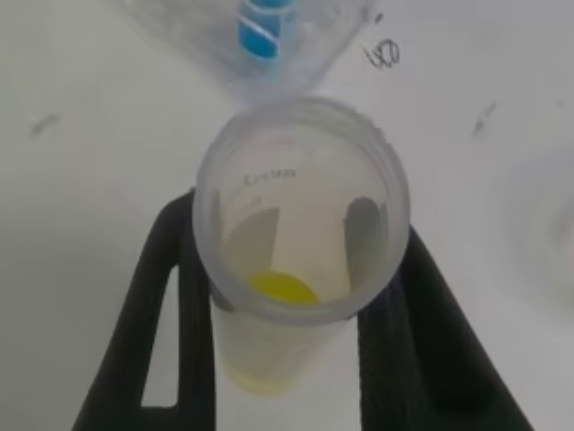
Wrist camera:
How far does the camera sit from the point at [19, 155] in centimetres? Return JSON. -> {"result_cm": 31.3}
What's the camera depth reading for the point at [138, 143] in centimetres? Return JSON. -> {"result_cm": 31.9}
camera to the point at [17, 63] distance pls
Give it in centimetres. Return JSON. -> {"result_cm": 32.7}
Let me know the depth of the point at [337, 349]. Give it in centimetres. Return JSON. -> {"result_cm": 29.6}
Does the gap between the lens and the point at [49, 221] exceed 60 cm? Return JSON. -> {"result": false}
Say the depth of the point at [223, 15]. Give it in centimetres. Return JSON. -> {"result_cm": 34.1}
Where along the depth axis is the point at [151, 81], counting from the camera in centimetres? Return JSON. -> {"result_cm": 33.0}
